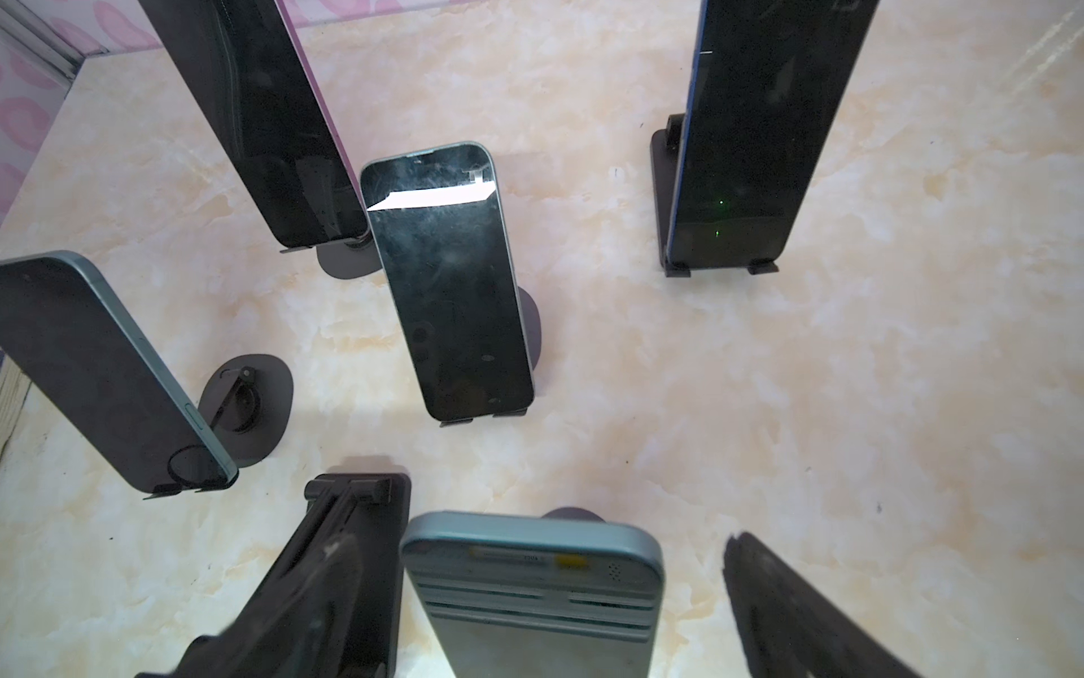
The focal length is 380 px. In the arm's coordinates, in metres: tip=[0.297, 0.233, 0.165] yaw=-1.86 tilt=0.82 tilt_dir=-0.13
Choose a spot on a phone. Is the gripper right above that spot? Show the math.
Phone: pixel (531, 593)
Where the gripper would land: (534, 556)
Offset right in the picture ≈ -0.003 m
Offset up in the picture ≈ -0.011 m
Picture right, in the arm's axes = (cos(yaw), sin(yaw)) = (cos(-1.86), sin(-1.86)) = (-0.285, -0.958)
Picture up, in the arm's axes = (-sin(yaw), cos(yaw)) = (0.958, -0.285)
Move = offset right × picture right + offset up × picture up = -0.003 × (-0.285, -0.958) + (-0.011) × (0.958, -0.285) = (-0.010, 0.006) m
Target = tip + move = (0.297, 0.233) + (-0.010, 0.006) = (0.287, 0.239) m
Length of the move = √((-0.010)² + 0.006²) = 0.012 m
Lined up (within 0.02 m)? 0.012 < 0.02, so yes
